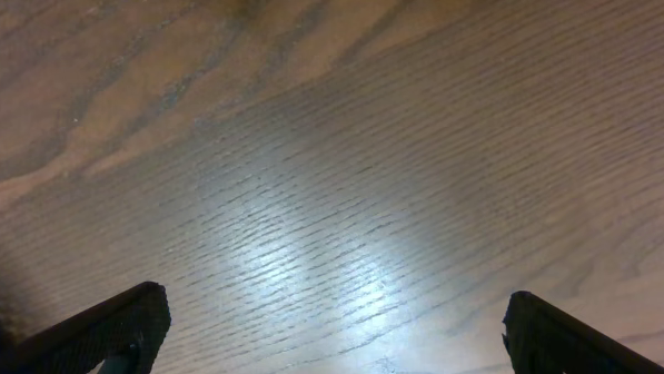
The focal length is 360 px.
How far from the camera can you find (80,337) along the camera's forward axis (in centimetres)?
6.9

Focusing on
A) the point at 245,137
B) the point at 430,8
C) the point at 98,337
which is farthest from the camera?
the point at 245,137

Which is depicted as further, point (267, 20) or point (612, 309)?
point (612, 309)

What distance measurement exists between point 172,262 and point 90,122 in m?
0.086

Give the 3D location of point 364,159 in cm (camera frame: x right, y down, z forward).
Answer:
(1.7, -1.4, 18.7)

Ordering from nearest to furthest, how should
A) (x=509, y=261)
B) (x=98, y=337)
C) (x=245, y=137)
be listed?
(x=98, y=337), (x=245, y=137), (x=509, y=261)

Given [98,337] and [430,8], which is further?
[430,8]

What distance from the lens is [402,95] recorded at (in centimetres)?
17.5

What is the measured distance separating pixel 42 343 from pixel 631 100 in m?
0.241

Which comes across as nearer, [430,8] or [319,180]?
[430,8]

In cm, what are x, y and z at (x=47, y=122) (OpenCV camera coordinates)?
(-14.2, -3.2, 17.9)

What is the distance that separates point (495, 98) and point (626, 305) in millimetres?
165

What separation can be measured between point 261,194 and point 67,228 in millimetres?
113

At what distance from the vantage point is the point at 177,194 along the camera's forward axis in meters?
0.194

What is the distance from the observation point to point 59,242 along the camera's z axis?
0.670 ft

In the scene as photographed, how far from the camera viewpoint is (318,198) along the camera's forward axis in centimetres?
19.5

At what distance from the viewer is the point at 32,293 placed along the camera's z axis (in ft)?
0.714

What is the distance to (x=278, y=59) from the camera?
0.553 ft

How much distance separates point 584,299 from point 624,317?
33mm

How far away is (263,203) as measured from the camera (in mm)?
196

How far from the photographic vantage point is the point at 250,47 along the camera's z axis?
0.166m

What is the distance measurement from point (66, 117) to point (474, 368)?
28.5cm

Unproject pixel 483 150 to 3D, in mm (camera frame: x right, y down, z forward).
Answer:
(78, -19, 186)
